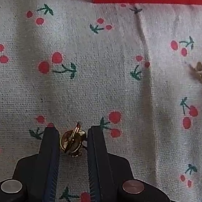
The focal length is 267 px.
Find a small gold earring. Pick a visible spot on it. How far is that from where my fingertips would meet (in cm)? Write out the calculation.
Where the fingertips would meet: pixel (76, 130), depth ~ 13.1 cm
Small gold earring: pixel (71, 142), depth ~ 12.3 cm
Ahead = object depth - fingertip depth = 12.3 - 13.1 = -0.8 cm
Right of the fingertips ~ -0.2 cm
Down from the fingertips ~ 0.4 cm
Total distance = sqrt(ahead**2 + right**2 + down**2) = sqrt((-0.8)**2 + (-0.2)**2 + 0.4**2) = 0.9 cm
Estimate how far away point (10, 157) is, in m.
0.123
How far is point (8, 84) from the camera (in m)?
0.133
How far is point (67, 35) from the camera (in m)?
0.144
